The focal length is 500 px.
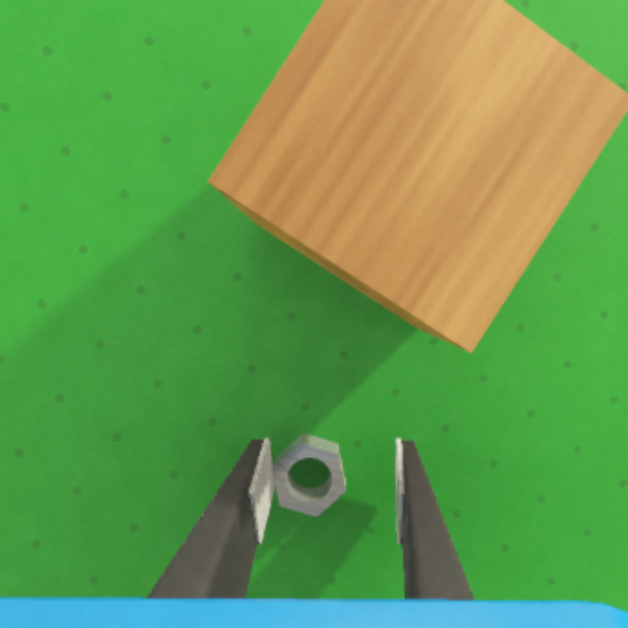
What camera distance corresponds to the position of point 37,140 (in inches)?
4.99

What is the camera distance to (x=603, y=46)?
12.0 cm

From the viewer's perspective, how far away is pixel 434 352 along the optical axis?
125 millimetres

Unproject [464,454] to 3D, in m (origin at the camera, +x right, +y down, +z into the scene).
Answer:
(0.040, 0.037, 0.126)

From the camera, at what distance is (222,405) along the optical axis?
128 millimetres

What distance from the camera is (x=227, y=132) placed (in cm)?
12.5

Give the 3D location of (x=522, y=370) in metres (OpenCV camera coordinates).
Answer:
(0.055, 0.015, 0.125)

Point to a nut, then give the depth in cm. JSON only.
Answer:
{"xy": [304, 495], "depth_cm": 12.3}

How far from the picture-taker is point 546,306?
0.124 metres

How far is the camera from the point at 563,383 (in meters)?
0.124

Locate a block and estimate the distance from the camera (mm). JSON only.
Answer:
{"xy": [420, 138], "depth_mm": 76}

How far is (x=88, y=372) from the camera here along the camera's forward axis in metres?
0.129
